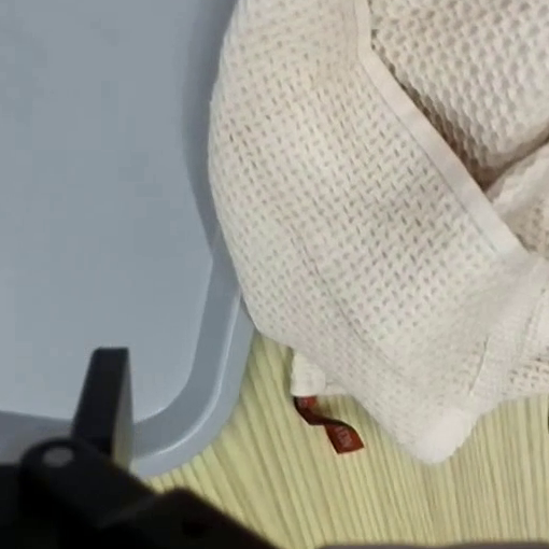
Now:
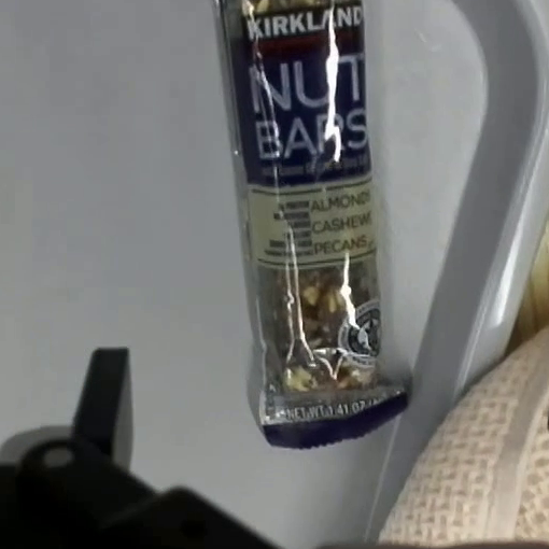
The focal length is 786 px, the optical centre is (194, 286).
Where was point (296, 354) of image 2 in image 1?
out of view
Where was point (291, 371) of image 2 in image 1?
out of view
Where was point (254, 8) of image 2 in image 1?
out of view
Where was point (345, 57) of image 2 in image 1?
out of view
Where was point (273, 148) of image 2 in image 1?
out of view
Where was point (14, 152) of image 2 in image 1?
out of view
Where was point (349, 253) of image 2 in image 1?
out of view
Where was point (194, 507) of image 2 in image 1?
on the gripper
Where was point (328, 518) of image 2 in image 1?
out of view
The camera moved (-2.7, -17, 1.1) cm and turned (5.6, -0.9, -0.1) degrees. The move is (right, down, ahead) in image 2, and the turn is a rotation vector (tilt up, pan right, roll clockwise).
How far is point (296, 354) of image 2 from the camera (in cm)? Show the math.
Same point in image 1: out of view, so can't triangulate
Estimated depth ≈ 23.4 cm
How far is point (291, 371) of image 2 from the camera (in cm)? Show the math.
Same point in image 1: out of view, so can't triangulate
Estimated depth ≈ 23.7 cm
